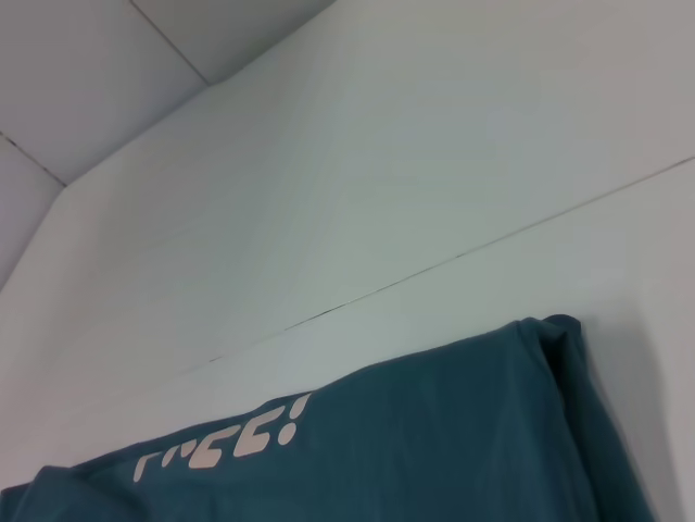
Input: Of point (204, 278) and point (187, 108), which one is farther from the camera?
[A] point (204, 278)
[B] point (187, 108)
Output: [B]
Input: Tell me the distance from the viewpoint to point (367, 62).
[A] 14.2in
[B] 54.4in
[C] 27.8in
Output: [C]
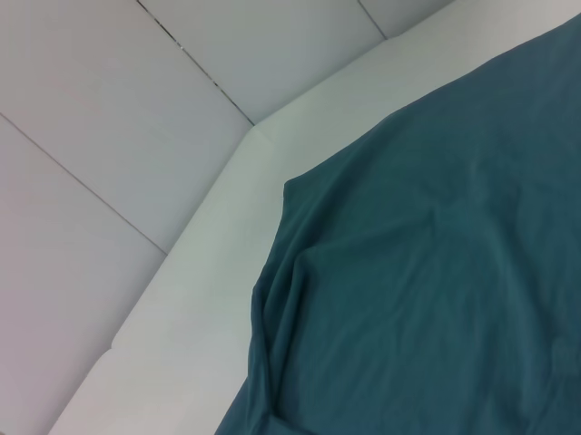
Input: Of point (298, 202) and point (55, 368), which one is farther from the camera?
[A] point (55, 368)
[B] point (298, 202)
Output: [A]
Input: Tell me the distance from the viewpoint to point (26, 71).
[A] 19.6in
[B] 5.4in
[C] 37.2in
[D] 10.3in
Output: [C]
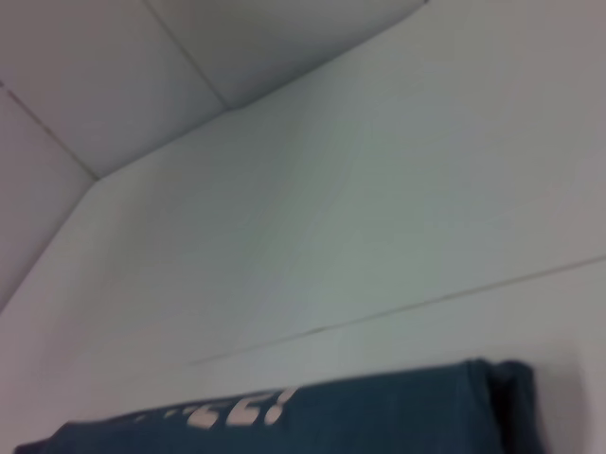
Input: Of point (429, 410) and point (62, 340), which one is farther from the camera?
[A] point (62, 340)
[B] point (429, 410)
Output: [A]
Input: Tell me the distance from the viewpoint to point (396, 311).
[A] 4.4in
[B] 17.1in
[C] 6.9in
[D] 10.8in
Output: [B]
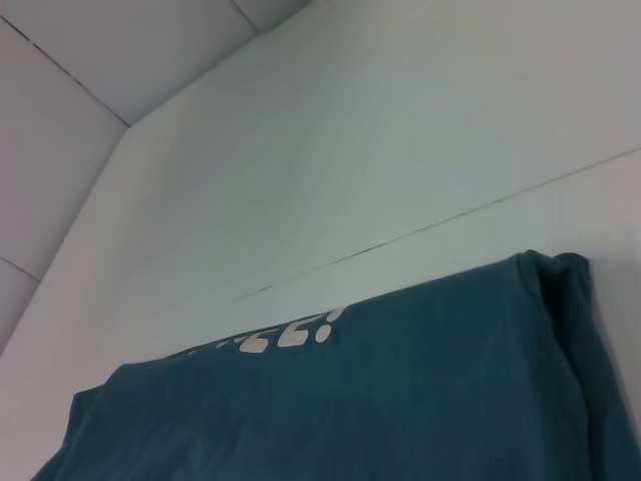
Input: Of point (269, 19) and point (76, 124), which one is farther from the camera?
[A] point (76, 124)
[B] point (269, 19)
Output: [A]
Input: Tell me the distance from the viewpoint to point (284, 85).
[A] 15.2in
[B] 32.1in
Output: [B]
